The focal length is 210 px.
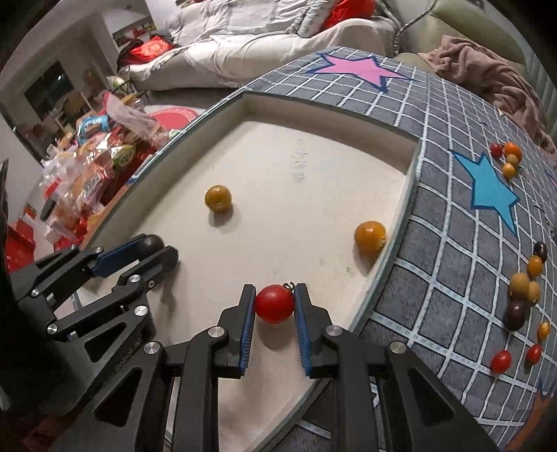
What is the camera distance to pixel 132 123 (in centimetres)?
44.1

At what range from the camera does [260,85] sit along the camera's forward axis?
281 millimetres

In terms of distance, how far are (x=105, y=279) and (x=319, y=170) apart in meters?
0.228

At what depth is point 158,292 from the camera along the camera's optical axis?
0.480 ft

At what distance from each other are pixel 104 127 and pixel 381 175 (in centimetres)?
86.4

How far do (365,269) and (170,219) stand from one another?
6.49 inches

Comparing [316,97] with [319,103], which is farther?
[316,97]

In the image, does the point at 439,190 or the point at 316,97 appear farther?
the point at 316,97

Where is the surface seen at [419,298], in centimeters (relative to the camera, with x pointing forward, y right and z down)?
(11.9, 10.1, 4.2)

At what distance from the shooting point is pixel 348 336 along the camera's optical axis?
0.238 feet

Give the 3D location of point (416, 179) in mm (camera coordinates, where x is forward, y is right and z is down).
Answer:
(164, 134, -55)

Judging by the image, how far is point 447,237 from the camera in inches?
5.28

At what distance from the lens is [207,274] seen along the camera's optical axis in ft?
0.486

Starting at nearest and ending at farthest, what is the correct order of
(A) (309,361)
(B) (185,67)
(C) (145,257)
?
(A) (309,361)
(C) (145,257)
(B) (185,67)

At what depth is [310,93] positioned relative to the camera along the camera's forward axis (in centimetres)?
25.5

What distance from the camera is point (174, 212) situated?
18.0cm

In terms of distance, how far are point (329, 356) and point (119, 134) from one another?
2.954 ft
